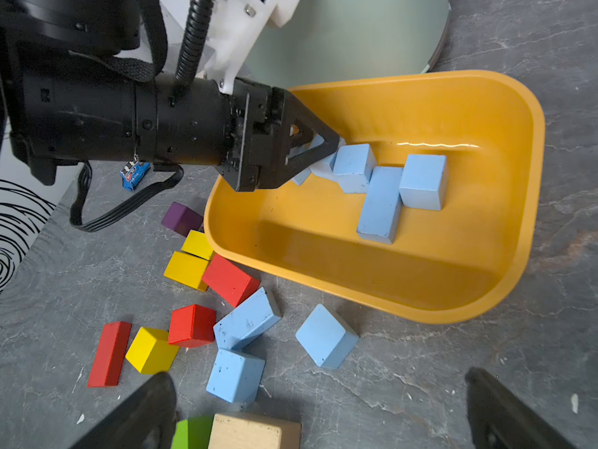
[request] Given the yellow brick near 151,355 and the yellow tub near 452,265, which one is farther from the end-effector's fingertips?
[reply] yellow brick
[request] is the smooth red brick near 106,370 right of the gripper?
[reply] no
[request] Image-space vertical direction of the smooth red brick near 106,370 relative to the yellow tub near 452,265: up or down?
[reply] down
